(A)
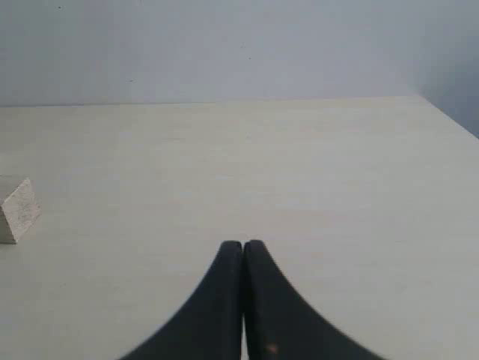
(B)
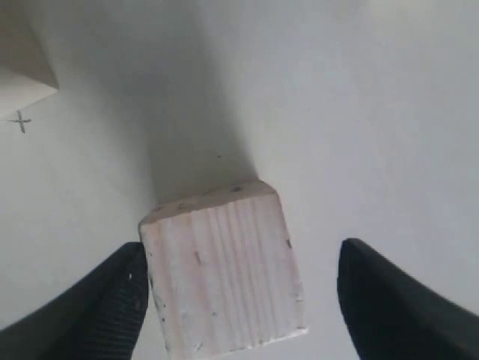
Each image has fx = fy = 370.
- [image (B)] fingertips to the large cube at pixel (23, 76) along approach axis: 3 cm
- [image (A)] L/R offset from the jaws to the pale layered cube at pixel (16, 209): 22 cm to the left
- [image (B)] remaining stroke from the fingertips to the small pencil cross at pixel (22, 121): 6 cm
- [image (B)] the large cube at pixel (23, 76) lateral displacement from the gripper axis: 8 cm to the left
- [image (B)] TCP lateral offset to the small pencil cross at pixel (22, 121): 10 cm to the left
